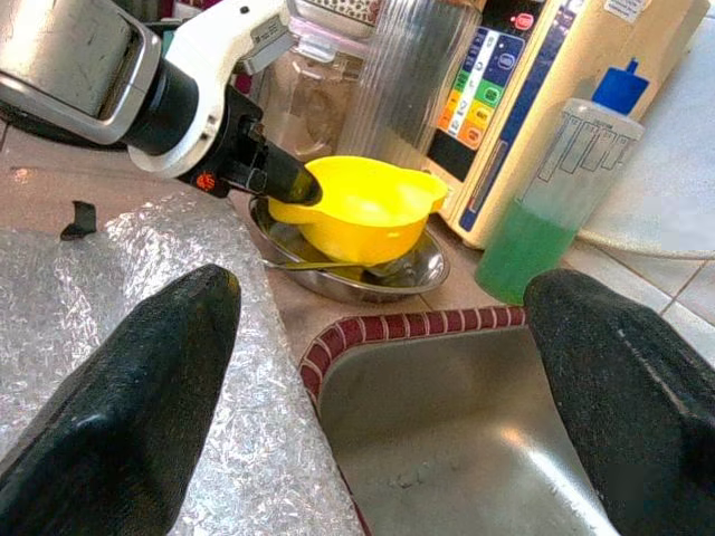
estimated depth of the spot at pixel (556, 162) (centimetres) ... 34
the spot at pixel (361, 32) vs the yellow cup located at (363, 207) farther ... spot at pixel (361, 32)
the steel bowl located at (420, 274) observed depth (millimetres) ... 351
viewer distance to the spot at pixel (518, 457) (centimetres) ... 44
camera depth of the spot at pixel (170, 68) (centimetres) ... 21
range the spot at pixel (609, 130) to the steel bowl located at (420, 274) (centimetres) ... 17
